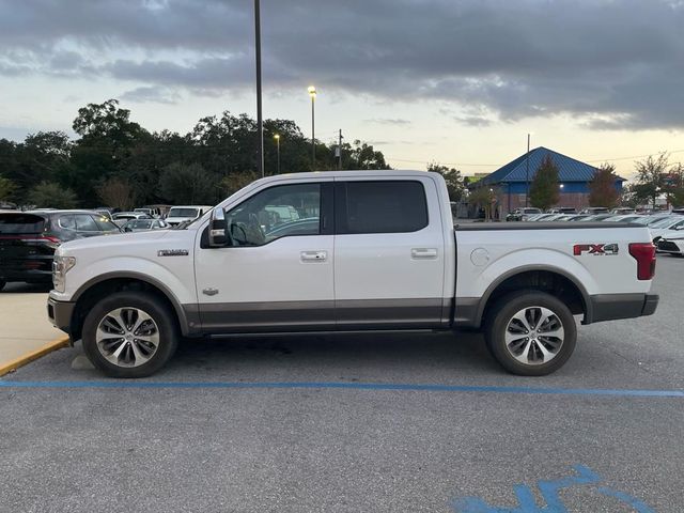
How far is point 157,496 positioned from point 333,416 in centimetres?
153

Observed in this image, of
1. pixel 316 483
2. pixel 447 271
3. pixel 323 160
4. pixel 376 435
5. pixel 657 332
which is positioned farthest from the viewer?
pixel 323 160

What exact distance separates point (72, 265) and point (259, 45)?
932cm

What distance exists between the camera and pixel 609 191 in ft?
186

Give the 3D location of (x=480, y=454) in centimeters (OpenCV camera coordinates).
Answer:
(93, 133, 360)

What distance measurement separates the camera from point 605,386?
4.93 metres

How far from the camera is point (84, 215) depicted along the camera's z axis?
11211 mm

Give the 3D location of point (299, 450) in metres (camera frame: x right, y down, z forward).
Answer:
(-0.29, 1.33, 3.68)

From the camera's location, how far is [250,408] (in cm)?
441

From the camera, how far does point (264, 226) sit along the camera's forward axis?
511 cm

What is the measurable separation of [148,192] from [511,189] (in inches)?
1907

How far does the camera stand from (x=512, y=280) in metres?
5.30

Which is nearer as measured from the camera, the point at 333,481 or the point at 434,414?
the point at 333,481

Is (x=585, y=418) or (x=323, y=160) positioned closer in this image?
(x=585, y=418)

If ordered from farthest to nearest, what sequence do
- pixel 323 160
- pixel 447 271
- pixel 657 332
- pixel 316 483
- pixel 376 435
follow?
pixel 323 160 > pixel 657 332 > pixel 447 271 > pixel 376 435 > pixel 316 483

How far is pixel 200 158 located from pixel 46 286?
2179 inches

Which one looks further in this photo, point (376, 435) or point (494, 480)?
point (376, 435)

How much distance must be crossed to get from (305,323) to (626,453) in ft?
9.16

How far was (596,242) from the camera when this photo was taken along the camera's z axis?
5090 mm

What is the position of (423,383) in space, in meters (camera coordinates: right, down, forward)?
(0.77, 1.19, 5.04)

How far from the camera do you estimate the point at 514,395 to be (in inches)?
184

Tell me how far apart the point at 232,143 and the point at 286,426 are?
2458 inches

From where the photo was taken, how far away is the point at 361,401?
4570mm
